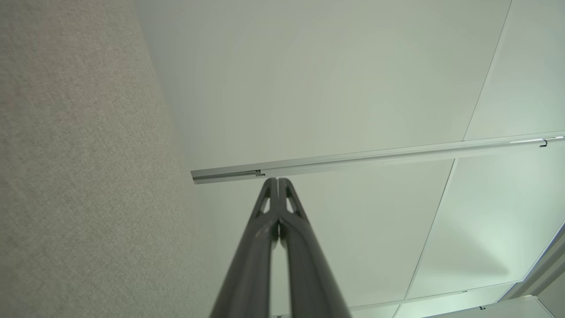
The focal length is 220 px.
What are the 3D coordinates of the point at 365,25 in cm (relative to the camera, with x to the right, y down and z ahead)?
(21.5, -37.1, 55.0)

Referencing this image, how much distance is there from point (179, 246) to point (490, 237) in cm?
129.4

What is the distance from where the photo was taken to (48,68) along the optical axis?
15.1 centimetres

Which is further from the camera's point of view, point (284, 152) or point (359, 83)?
point (284, 152)

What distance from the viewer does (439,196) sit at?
0.82 meters

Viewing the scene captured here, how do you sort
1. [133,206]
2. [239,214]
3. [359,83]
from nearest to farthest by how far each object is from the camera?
1. [133,206]
2. [359,83]
3. [239,214]

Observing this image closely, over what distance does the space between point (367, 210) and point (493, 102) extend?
0.53m

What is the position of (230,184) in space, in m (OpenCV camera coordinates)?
(-0.188, 0.059, 0.781)

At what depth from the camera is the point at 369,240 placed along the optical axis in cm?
90.9

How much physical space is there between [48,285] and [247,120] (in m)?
0.59

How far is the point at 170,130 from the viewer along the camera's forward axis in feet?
1.16

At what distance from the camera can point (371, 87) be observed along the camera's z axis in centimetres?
61.6

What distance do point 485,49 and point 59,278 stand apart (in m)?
0.94

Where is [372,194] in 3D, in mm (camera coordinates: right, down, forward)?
(331, 98, 795)

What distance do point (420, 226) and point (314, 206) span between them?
1.606 feet

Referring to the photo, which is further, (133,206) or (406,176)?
(406,176)

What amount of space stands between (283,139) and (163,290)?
21.08 inches

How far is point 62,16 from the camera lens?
16.8 cm

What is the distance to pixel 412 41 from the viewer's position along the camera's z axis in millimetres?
571

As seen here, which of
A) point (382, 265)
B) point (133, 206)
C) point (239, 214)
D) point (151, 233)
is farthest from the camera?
point (382, 265)

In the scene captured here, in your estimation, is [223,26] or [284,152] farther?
[284,152]

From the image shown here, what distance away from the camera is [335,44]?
1.889ft

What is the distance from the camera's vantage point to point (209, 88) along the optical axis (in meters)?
0.62
